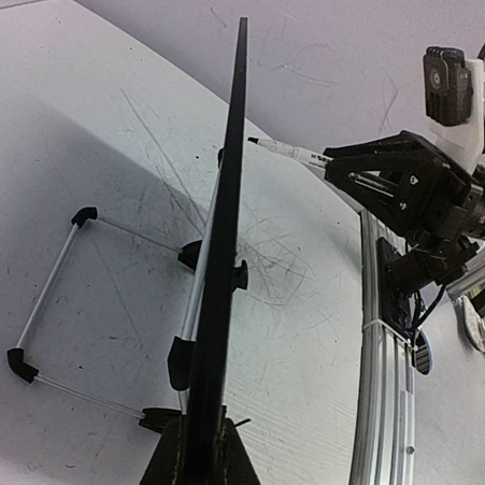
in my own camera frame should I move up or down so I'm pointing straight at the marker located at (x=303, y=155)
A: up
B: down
A
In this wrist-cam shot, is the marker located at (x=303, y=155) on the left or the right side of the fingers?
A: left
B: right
B
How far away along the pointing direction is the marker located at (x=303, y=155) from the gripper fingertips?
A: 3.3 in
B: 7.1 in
B
